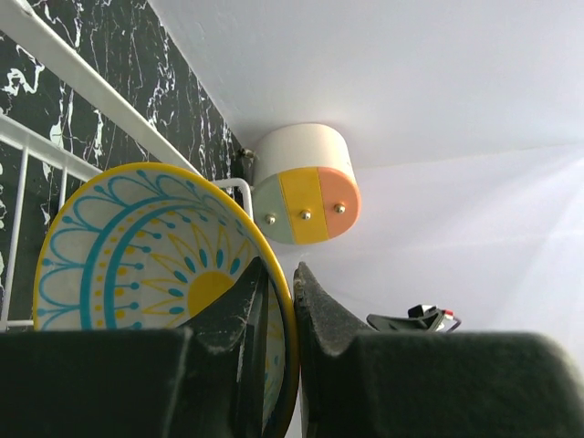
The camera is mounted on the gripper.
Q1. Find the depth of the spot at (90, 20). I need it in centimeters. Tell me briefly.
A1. The camera sees the spot at (90, 20) at a depth of 32.2 centimeters.

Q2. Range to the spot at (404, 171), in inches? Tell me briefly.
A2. Looking through the camera, the spot at (404, 171) is about 39.2 inches away.

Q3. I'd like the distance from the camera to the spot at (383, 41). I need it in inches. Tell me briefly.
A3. The camera is separated from the spot at (383, 41) by 23.0 inches.

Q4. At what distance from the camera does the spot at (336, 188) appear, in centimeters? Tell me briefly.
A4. The range from the camera to the spot at (336, 188) is 73.1 centimeters.

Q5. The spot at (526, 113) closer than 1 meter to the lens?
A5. yes

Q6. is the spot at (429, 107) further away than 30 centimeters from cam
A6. yes

